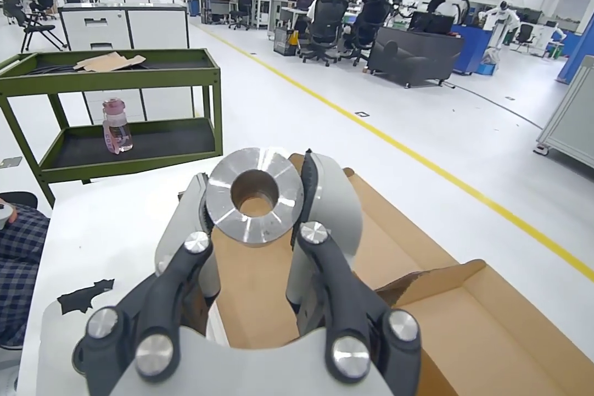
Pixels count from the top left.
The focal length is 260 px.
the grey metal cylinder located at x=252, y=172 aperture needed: 4.1 centimeters.
